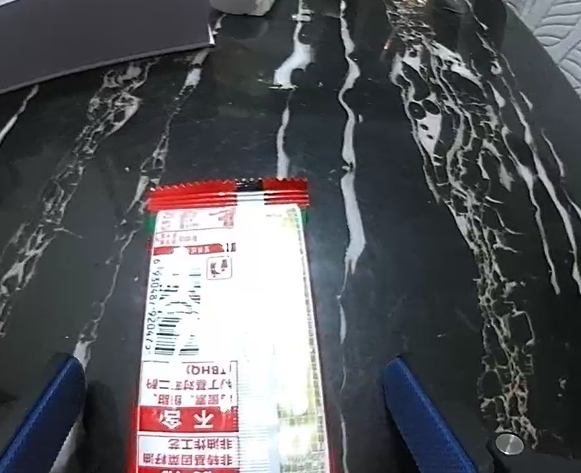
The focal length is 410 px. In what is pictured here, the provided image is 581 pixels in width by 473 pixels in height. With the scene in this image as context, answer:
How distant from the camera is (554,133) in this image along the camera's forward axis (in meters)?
0.203

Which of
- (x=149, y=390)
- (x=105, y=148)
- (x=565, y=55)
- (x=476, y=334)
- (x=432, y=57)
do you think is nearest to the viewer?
(x=149, y=390)

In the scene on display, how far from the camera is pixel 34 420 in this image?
7.3cm

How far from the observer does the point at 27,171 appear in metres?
0.163

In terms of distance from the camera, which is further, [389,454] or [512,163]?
[512,163]

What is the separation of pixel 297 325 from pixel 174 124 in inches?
4.46

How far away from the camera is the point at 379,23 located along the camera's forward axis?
0.841 ft

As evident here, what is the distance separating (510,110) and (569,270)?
4.16 inches

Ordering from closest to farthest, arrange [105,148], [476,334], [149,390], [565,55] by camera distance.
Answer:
1. [149,390]
2. [476,334]
3. [105,148]
4. [565,55]

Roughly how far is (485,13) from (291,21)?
0.186 metres

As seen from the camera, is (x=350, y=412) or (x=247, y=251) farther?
(x=247, y=251)

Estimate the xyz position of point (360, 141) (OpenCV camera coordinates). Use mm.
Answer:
(32, -42, 182)

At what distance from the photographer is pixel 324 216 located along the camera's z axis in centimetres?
15.6

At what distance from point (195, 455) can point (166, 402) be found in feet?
0.057

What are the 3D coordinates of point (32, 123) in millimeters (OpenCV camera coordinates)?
(-135, -61, 182)

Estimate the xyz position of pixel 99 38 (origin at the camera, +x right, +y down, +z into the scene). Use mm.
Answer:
(-104, -113, 196)

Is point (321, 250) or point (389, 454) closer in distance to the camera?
point (389, 454)

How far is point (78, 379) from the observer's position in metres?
0.103

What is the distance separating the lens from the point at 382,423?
11.3cm

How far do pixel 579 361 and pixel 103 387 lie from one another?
17.1 centimetres

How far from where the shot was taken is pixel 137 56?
214 mm

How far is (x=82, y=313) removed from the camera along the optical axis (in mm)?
126

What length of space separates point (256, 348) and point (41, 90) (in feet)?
0.647
